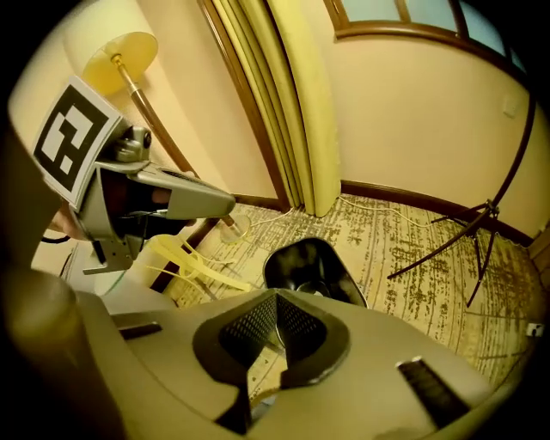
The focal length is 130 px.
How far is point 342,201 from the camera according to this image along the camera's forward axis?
0.830 metres

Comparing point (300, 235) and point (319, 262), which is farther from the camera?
point (300, 235)

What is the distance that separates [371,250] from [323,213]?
344 millimetres

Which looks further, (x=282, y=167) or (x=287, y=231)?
(x=287, y=231)

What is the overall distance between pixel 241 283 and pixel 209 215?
2.130 ft

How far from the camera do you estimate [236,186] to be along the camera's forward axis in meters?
1.043

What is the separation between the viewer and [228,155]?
2.635 ft

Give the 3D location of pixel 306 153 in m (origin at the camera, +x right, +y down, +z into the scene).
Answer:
(0.138, -0.315, 0.547)

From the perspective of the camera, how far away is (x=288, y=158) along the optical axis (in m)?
0.677

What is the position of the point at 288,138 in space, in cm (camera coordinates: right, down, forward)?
(6.1, -41.9, 58.7)

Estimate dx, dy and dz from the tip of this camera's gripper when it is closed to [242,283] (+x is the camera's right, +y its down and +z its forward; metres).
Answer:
(-0.171, 0.273, 0.532)

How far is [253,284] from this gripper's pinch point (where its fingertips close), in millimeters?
620

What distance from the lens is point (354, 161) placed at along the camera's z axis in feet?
2.210

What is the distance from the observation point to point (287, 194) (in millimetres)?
855

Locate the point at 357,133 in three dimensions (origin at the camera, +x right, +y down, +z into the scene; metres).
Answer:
(0.437, -0.473, 0.547)

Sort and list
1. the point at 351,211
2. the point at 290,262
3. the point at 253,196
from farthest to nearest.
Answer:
the point at 253,196 → the point at 351,211 → the point at 290,262

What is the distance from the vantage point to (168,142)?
463 millimetres

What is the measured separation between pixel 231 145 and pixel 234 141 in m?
0.047

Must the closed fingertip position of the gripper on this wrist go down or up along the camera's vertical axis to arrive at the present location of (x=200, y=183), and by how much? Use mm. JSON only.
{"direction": "up", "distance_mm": 81}

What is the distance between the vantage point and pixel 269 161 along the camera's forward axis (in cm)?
67.2

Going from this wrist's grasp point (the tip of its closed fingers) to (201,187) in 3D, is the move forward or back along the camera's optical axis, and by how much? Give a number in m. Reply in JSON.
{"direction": "back", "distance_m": 0.024}

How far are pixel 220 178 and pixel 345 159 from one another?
3.211 ft

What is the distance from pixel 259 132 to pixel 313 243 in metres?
0.566

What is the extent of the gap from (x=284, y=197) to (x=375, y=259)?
0.643 m

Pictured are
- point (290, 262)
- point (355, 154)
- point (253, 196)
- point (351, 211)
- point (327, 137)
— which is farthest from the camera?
point (253, 196)

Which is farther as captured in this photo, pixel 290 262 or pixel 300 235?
pixel 300 235

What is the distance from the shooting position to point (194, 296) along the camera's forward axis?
0.668 m
